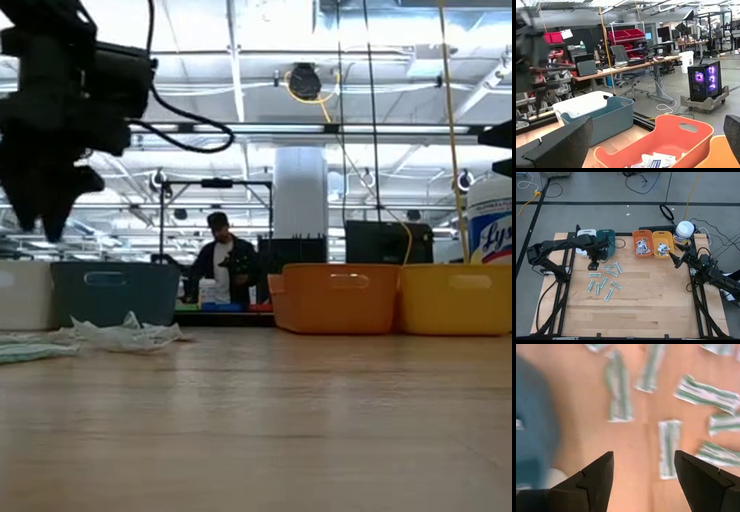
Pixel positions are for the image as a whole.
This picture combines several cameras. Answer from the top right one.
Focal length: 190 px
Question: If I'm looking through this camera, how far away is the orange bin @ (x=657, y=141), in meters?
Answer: Approximately 0.433 meters.

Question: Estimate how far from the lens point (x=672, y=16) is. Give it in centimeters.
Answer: Approximately 503.7 centimeters.

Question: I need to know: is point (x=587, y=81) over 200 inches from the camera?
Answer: No.

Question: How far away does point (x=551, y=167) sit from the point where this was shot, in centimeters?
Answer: Approximately 6.8 centimeters.

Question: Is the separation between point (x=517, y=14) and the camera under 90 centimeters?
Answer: Yes.

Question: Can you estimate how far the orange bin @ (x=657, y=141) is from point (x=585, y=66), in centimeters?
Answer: Approximately 189.1 centimeters.

